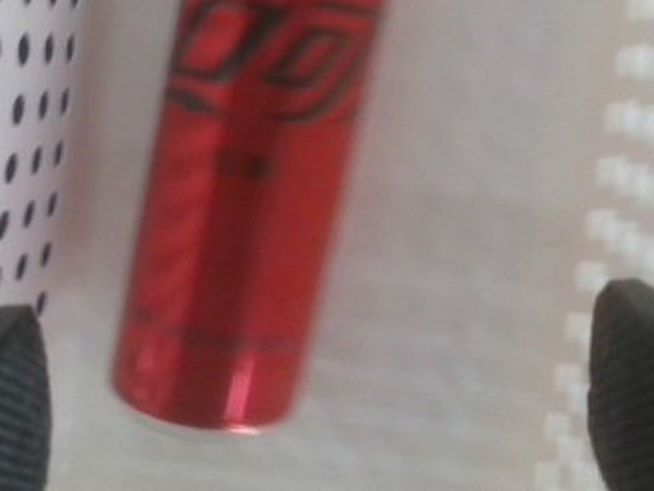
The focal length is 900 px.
How far forward, along the gripper's axis, is the slim red can at pixel x=258, y=152 from the tips of the jaws?
Answer: Around 104 millimetres forward.
What's the lateral misalignment of the slim red can at pixel x=258, y=152 relative to the jaws?
Answer: 14 millimetres left to line up with the slim red can at pixel x=258, y=152.
